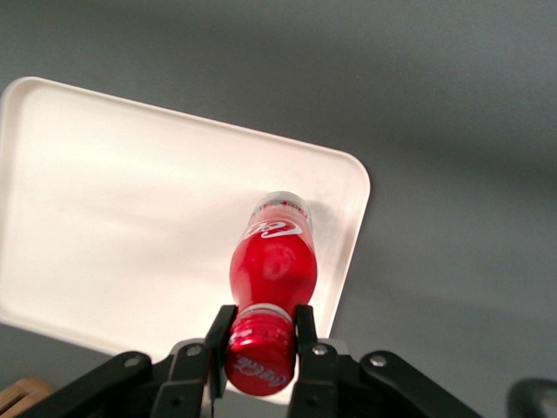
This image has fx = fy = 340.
tray position in the image:
(130,219)
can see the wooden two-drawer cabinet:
NO
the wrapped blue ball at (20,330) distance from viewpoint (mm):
wrapped blue ball not visible
the spot at pixel (407,140) depth from viewpoint (mm):
320
pixel of the bottle:
(271,261)
